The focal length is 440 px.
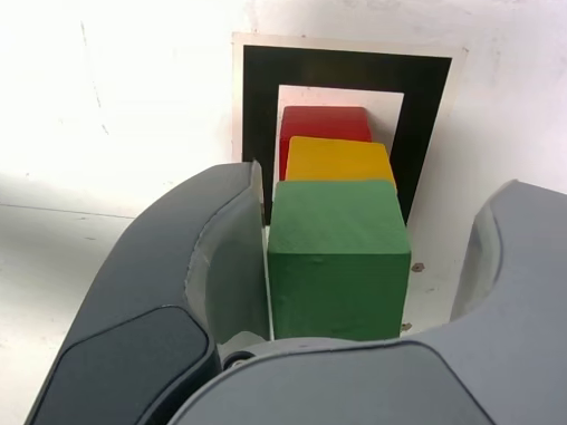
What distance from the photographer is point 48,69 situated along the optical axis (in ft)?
0.716

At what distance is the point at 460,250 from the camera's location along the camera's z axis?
0.884ft

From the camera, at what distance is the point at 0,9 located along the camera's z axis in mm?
202

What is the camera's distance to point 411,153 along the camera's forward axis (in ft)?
0.768

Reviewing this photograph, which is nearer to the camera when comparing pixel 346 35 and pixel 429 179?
pixel 346 35

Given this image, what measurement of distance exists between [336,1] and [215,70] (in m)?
0.065

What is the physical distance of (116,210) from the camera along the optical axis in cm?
26.8

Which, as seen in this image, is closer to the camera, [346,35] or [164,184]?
[346,35]

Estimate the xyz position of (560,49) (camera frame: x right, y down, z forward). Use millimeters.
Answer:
(124, -73, 201)

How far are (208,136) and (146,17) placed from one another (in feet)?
0.217

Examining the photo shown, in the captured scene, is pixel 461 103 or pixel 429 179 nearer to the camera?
pixel 461 103

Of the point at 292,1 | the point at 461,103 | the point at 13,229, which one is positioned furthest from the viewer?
the point at 13,229

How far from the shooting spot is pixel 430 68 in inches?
8.20

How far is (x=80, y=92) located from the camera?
0.737ft

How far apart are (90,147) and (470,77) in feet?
0.669

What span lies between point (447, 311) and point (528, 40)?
0.576 ft

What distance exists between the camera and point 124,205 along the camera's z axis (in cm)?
26.6

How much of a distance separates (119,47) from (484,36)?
17.2cm

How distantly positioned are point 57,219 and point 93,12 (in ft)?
0.451

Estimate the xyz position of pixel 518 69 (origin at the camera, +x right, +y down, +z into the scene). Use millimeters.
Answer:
(109, -66, 207)

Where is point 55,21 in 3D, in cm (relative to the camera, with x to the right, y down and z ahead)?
(-11.2, -9.4, 20.4)

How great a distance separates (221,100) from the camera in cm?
22.3

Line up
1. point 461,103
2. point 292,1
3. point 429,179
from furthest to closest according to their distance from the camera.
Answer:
point 429,179, point 461,103, point 292,1
